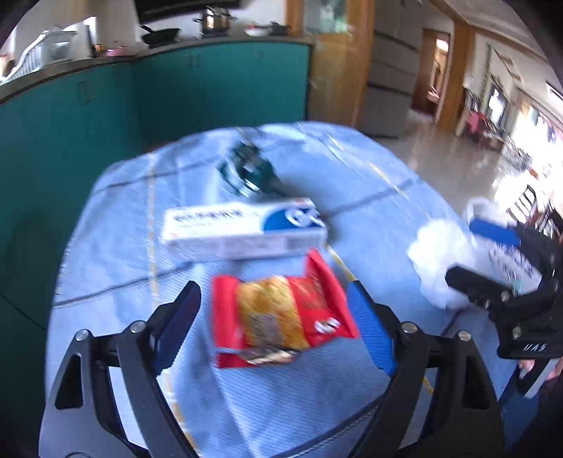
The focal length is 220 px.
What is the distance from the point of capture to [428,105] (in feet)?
10.918

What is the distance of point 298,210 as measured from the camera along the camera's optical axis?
0.627 feet

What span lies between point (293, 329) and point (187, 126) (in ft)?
5.311

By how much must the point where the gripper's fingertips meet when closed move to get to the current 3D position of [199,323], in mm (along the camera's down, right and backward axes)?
(33, -51, -5)

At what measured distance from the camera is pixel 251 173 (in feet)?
0.611

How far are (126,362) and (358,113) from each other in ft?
4.536

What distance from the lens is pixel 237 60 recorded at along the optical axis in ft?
3.741

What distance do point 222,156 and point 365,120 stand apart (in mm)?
1725

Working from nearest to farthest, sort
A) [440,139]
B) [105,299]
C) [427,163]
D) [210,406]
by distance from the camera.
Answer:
[210,406], [105,299], [427,163], [440,139]

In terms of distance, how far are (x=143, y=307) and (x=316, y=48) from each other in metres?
1.737

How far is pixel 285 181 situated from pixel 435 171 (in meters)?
1.840

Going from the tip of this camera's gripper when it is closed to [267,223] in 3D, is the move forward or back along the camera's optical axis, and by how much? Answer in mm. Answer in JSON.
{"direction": "forward", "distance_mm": 45}

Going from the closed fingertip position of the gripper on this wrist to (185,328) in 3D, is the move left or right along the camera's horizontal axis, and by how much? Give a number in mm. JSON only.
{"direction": "left", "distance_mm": 40}

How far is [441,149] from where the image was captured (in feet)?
6.108

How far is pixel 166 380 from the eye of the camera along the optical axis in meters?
0.103

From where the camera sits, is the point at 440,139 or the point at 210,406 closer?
the point at 210,406

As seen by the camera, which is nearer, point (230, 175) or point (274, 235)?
point (274, 235)

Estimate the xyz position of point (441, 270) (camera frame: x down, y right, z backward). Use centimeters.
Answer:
(3.1, 12.0, -11.8)

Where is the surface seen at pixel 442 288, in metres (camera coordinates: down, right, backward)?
(0.045, 0.125, -0.119)

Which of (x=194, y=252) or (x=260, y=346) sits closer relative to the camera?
(x=260, y=346)

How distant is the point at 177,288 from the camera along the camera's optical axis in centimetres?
15.6

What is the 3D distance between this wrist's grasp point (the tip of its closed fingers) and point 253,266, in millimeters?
49

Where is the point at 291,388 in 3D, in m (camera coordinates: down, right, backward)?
(0.102, 0.012, -0.108)

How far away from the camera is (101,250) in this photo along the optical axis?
0.177 meters

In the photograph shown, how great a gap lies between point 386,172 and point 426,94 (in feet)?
16.985

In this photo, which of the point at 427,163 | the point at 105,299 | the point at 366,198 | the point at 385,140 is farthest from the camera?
the point at 385,140

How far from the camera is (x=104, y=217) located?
0.686 feet
